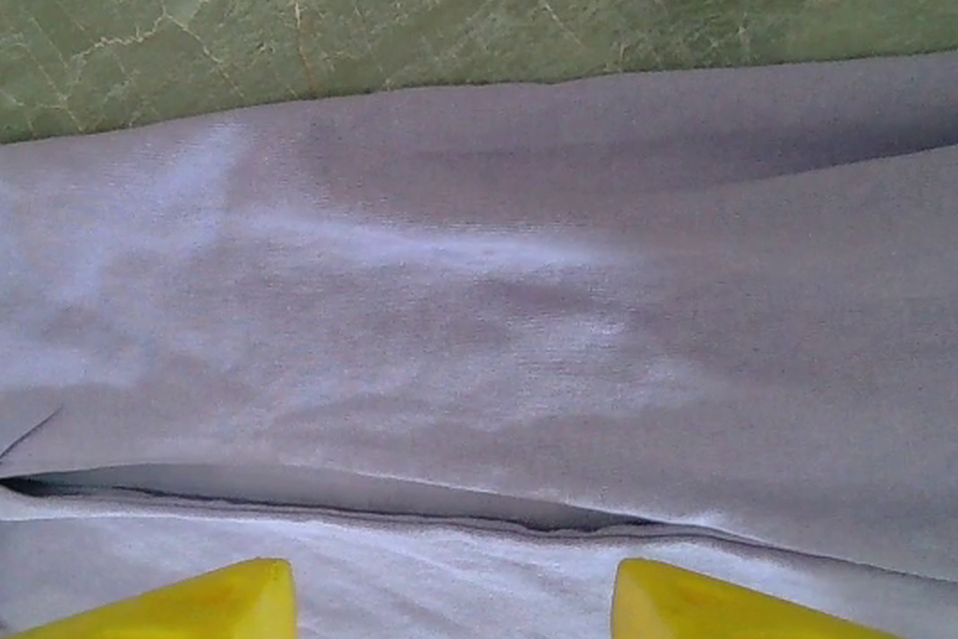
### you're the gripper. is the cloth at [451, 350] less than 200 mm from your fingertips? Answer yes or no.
yes

